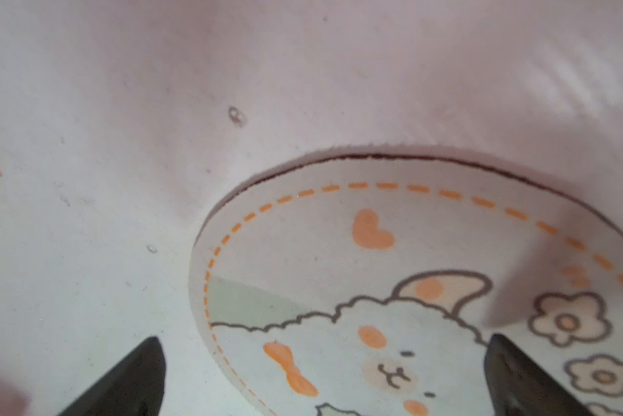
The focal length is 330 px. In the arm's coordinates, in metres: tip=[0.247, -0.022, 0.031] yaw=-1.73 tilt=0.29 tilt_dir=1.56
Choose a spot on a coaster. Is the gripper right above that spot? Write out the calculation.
Coaster: at (364, 266)
Where the gripper would land: (352, 293)
Error right in the picture ≈ 0.003 m
Error up in the picture ≈ 0.013 m
Picture right, in the arm's axes = (cos(yaw), sin(yaw)) = (cos(-1.73), sin(-1.73)) = (-0.159, -0.987)
Picture up, in the arm's axes = (-sin(yaw), cos(yaw)) = (0.987, -0.159)
Move = error right × picture right + error up × picture up = 0.003 × (-0.159, -0.987) + 0.013 × (0.987, -0.159) = (0.012, -0.005) m
New position = tip + move = (0.247, -0.022) + (0.012, -0.005) = (0.259, -0.027) m
Length of the move = √(0.012² + (-0.005)²) = 0.013 m
Lined up (within 0.02 m)? 0.013 < 0.02, so yes
